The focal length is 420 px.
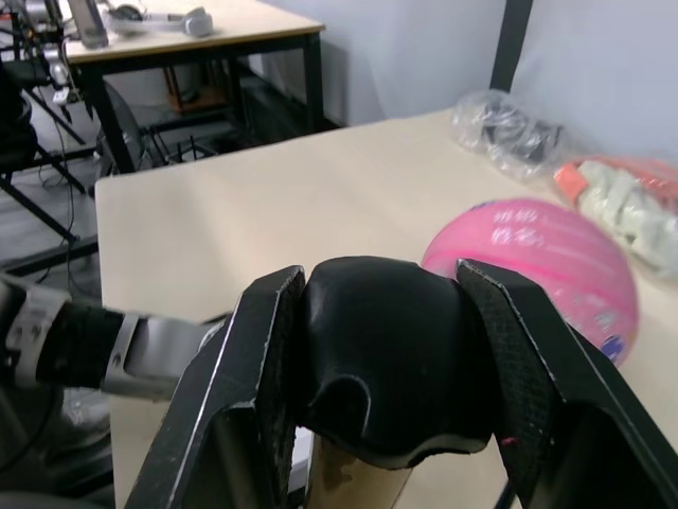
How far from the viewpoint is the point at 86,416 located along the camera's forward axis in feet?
3.381

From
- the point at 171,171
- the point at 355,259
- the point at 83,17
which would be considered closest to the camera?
the point at 355,259

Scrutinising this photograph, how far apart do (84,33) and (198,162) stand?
2.622ft

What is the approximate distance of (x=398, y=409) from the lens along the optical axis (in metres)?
0.067

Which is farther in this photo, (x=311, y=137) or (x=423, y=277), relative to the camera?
(x=311, y=137)

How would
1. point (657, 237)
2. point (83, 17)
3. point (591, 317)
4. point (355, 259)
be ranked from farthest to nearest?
1. point (83, 17)
2. point (657, 237)
3. point (591, 317)
4. point (355, 259)

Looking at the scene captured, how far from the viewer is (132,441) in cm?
35.0

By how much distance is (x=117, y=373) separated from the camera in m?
0.285

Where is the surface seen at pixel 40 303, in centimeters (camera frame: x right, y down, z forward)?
(-20.5, 3.6, 28.3)

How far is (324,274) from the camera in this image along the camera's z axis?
85 millimetres

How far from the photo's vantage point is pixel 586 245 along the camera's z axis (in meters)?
0.290

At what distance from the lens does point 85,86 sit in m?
1.229

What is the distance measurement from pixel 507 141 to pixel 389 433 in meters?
0.716

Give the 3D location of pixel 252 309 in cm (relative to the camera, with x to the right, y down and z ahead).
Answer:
(-1.5, 1.0, 7.2)

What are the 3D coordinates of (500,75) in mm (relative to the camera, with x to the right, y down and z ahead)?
(391, -425, 1009)

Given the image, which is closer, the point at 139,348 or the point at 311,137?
the point at 139,348

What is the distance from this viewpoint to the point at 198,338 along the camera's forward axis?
31.9 cm

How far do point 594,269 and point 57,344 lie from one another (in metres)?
0.365

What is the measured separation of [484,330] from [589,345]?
19 millimetres

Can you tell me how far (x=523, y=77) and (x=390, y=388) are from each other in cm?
107.1

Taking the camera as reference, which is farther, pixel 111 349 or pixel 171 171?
pixel 171 171

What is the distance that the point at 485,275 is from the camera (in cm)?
8.0

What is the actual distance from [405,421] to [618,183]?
60.1cm
